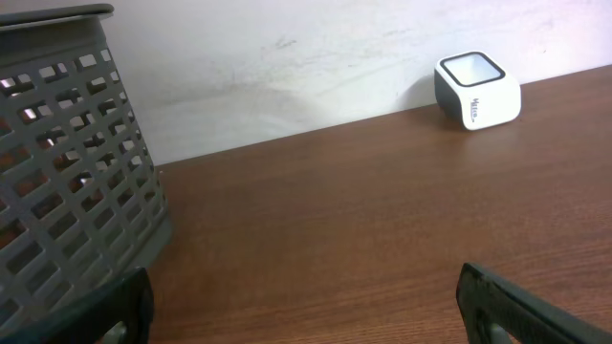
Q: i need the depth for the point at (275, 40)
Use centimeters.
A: 55.0 cm
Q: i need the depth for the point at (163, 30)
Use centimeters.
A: 54.4 cm
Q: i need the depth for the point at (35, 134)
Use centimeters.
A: 25.1 cm
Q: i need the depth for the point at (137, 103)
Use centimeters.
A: 61.4 cm
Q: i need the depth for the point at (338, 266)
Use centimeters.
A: 31.8 cm
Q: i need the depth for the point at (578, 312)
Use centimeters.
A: 22.6 cm
